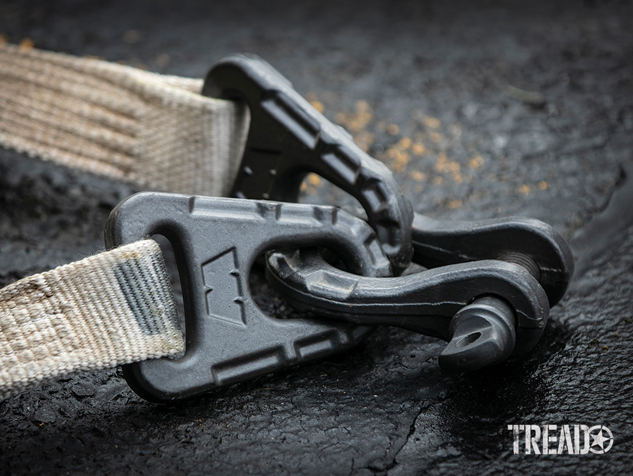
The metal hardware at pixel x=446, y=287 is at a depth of 426 millimetres.
